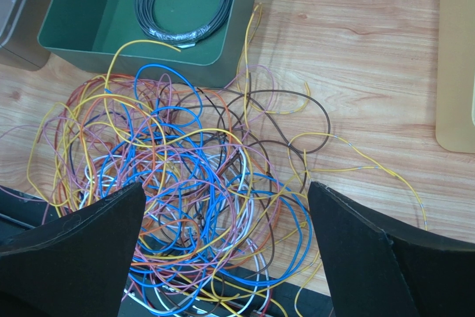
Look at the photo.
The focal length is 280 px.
Quick one: fingertip distance to the green tray at (100, 23) (centimetres)? Roughly is fine. Say it as you would aloud.
thirty-two centimetres
